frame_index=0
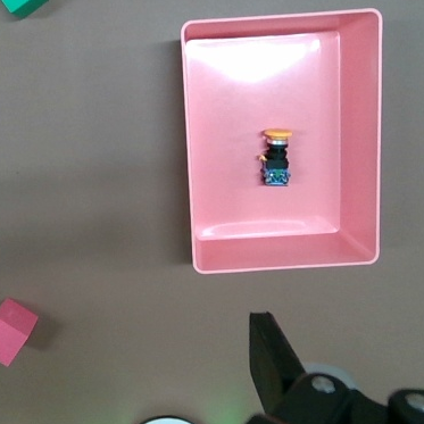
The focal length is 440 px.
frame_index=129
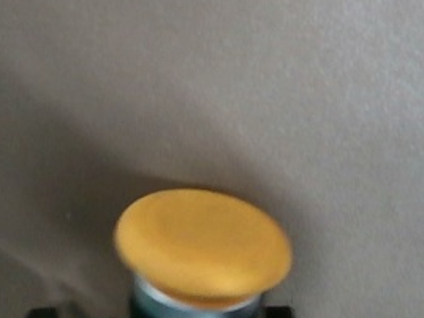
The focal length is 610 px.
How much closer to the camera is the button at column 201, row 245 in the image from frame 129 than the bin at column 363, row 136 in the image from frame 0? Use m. 0.45 m
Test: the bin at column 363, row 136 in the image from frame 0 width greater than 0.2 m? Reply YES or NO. YES
